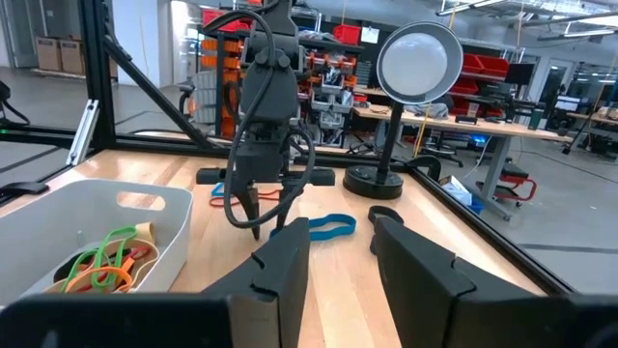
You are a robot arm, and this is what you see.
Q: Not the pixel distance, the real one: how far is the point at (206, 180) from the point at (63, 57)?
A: 6.22 m
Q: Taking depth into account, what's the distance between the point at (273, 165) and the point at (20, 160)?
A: 3.16 m
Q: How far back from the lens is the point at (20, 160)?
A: 2.52 m
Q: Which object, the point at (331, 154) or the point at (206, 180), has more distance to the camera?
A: the point at (331, 154)
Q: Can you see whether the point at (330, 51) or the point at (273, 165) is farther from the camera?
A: the point at (330, 51)
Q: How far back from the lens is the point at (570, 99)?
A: 4.37 m
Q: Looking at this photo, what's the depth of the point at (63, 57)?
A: 4.96 m
